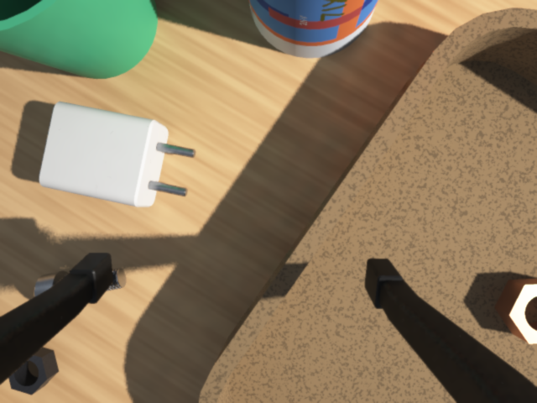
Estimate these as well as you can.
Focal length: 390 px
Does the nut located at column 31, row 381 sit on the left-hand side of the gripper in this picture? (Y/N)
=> Y
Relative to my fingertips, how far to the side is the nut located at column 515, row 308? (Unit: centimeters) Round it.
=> About 12 cm right, I think.
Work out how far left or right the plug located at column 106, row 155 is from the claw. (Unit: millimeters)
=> Probably 62 mm left.
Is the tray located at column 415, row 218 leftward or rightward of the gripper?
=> Going by the photo, right.
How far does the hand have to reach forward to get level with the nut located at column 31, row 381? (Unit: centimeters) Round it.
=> The nut located at column 31, row 381 is 3 cm ahead.
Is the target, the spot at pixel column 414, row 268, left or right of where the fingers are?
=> It's right for the spot at pixel column 414, row 268.
